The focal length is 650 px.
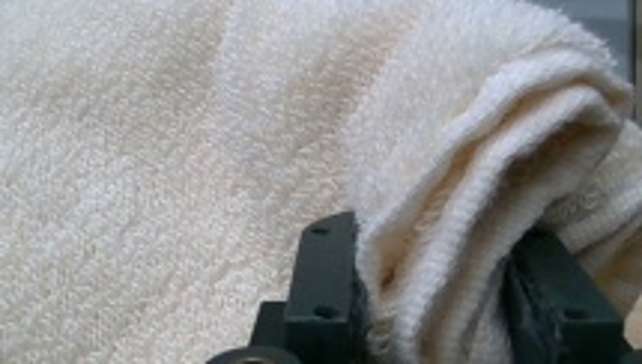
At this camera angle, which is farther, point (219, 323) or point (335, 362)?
point (219, 323)

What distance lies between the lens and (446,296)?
0.078 metres

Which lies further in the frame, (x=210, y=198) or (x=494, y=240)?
(x=210, y=198)

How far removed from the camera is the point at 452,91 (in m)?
0.083

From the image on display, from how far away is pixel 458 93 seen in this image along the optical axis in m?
0.082

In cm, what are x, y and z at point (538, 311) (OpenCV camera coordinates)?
(2.5, 1.5, 7.2)

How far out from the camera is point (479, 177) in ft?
0.251

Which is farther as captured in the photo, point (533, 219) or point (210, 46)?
point (210, 46)

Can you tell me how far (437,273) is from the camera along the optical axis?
76 mm

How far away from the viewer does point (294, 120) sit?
0.323 ft

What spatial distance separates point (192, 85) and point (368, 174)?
0.037 meters

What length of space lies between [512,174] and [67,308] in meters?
0.066

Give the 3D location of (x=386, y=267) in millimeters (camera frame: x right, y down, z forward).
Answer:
(8, 11, 81)

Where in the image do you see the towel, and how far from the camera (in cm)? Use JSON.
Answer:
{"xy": [437, 329], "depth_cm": 7.7}

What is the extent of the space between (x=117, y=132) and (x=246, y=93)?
0.076 feet

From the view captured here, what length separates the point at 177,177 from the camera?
0.339ft

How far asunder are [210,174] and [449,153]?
0.040 meters

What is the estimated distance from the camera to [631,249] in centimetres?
9.2
